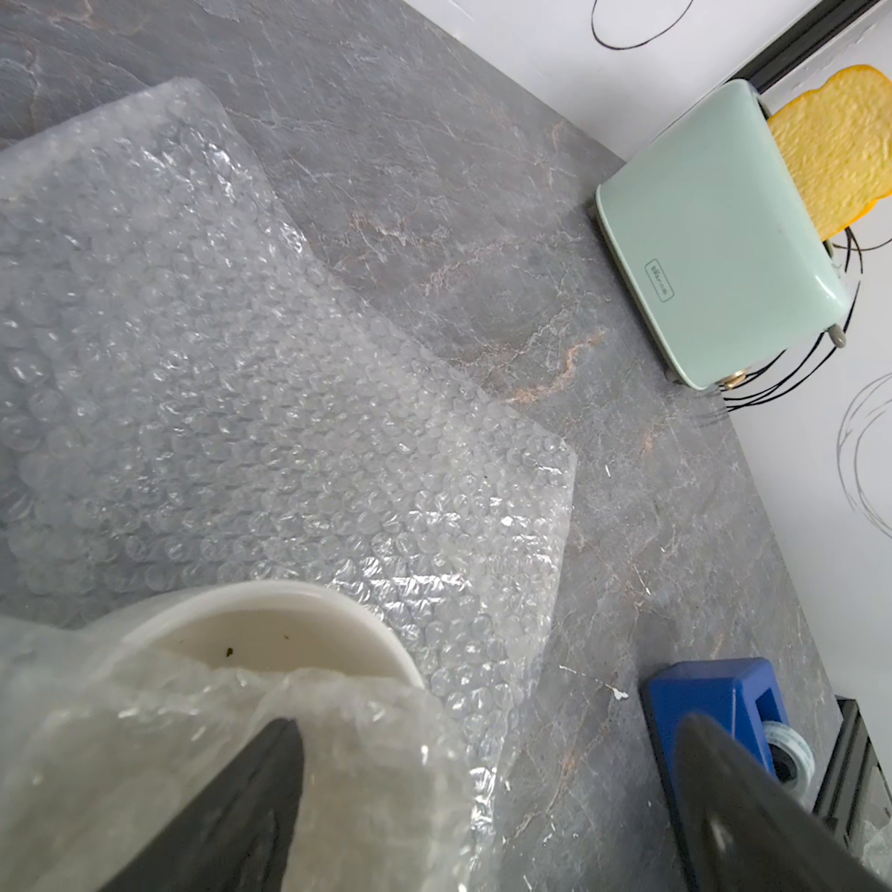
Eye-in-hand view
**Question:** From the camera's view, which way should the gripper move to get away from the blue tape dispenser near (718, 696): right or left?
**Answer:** Left

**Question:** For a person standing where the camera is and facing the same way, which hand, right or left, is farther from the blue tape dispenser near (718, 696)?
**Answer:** Left

